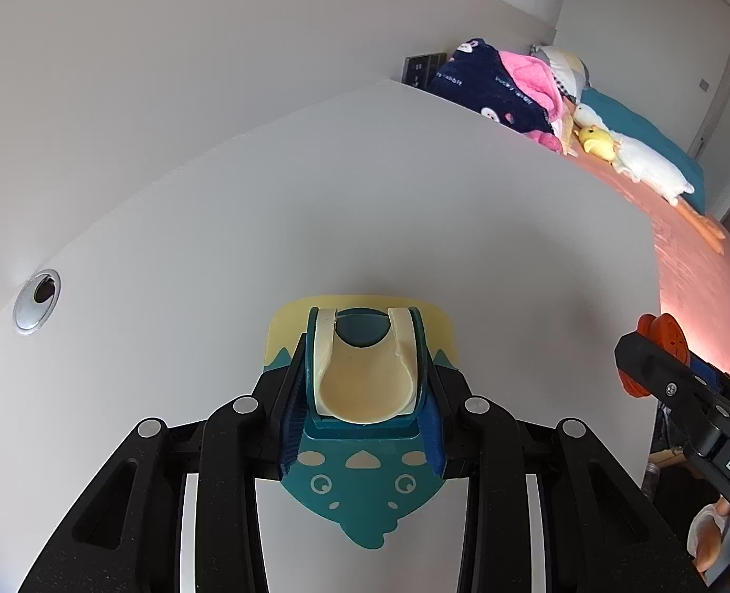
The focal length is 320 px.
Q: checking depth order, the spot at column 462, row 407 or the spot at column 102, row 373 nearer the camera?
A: the spot at column 462, row 407
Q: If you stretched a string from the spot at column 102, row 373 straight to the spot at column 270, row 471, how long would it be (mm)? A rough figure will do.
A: approx. 170 mm
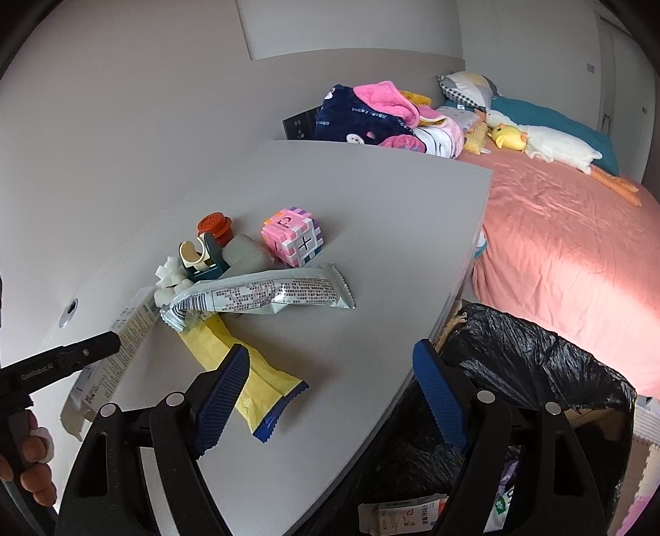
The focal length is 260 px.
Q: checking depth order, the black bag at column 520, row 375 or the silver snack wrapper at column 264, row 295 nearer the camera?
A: the silver snack wrapper
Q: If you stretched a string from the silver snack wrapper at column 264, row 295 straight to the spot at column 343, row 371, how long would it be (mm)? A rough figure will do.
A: approx. 74 mm
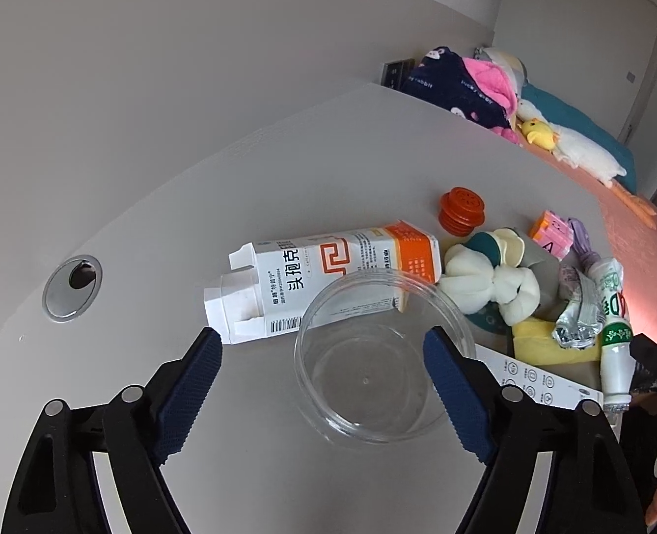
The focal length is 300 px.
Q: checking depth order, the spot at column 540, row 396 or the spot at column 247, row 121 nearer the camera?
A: the spot at column 540, row 396
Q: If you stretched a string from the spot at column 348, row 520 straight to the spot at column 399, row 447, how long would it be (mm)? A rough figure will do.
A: approx. 52 mm
